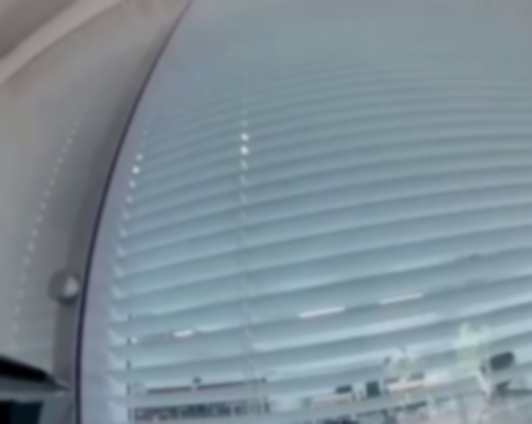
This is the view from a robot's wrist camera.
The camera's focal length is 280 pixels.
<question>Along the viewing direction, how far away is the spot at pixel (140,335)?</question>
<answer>Approx. 24.8 cm</answer>
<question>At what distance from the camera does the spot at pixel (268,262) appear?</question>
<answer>Approx. 24.9 cm</answer>
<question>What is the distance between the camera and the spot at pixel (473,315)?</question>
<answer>Approx. 17.2 cm</answer>
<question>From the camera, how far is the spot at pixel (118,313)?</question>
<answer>Approx. 26.7 cm</answer>
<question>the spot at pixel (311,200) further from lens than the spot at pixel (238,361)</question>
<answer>Yep</answer>
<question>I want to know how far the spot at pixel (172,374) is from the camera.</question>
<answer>Approx. 21.9 cm</answer>
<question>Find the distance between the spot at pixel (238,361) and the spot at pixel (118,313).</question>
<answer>Approx. 14.2 cm</answer>
